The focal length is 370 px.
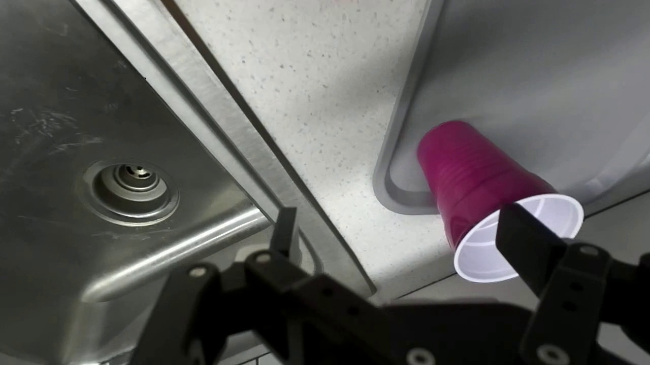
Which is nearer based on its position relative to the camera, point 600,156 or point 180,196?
point 600,156

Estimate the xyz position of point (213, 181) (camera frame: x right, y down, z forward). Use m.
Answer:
(-0.149, 0.005, 0.480)

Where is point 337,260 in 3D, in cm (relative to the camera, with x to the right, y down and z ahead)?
(1.0, 9.5, 42.7)

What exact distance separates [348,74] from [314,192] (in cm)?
12.1

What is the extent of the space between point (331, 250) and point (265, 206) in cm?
10.0

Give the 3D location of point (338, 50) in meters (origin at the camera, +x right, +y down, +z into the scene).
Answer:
(0.007, -0.093, 0.270)

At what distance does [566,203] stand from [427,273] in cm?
27.1

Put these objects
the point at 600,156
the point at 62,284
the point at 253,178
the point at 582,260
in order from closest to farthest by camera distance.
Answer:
1. the point at 582,260
2. the point at 253,178
3. the point at 600,156
4. the point at 62,284

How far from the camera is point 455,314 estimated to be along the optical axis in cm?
9.0

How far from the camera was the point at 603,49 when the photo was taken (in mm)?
313

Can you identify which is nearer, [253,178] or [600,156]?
[253,178]

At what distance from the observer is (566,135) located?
37.2 centimetres

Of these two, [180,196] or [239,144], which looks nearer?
[239,144]

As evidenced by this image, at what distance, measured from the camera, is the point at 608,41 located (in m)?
0.310

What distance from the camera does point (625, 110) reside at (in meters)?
0.365

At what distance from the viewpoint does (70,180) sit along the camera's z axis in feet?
1.464

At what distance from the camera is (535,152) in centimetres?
37.9

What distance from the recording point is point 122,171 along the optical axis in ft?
1.605

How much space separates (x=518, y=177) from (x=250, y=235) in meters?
0.359

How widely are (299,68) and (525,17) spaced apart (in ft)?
0.576

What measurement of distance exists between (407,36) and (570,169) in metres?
0.265

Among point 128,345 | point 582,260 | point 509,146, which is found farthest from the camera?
point 128,345

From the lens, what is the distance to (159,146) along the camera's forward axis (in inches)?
17.20
